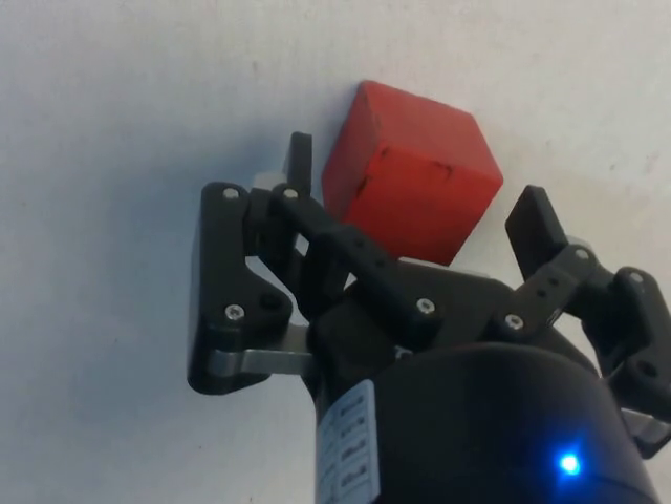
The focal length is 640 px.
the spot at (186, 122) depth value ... 0.259 metres
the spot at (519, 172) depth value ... 0.284 metres
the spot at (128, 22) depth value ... 0.232 metres
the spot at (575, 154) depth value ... 0.280 metres
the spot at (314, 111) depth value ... 0.259 metres
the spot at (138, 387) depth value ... 0.365 metres
